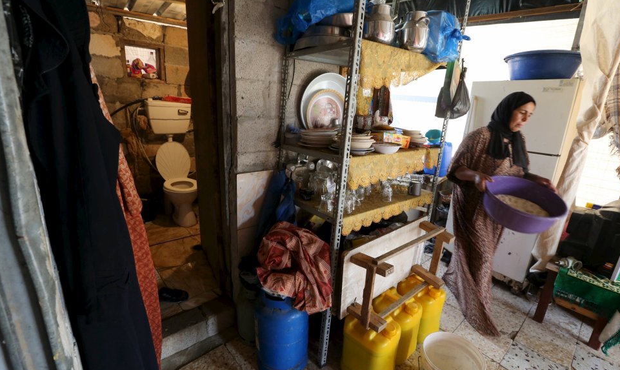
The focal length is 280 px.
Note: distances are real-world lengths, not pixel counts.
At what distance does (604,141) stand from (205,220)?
301 cm

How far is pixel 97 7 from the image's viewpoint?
9.23ft

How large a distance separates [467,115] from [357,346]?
73.6 inches

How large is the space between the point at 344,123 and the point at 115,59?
9.95 ft

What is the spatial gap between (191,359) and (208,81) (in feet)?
5.19

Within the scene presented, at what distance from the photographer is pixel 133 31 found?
306 cm

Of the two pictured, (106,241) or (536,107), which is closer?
(106,241)

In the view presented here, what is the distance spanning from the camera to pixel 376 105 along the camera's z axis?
2.00 m

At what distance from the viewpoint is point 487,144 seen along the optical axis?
5.35ft

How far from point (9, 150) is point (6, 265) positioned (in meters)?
0.20

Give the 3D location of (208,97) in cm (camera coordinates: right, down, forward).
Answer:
(-59, -51, 165)

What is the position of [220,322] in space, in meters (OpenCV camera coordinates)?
(-0.55, 0.85, 1.76)

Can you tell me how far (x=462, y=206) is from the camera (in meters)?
1.83

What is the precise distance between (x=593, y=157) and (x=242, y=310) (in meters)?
2.76

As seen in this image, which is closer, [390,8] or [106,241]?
[106,241]

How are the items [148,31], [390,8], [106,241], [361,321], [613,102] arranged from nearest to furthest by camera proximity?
[106,241], [390,8], [361,321], [613,102], [148,31]

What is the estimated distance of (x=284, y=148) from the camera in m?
1.61

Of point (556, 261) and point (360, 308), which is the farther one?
point (556, 261)

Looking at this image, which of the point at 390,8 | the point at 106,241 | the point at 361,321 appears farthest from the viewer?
the point at 361,321

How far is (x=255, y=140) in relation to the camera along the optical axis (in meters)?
1.55

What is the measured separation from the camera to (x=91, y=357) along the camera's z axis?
2.23 feet

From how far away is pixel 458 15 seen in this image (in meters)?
2.42

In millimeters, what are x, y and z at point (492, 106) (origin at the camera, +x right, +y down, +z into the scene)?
(1315, -567, 2006)
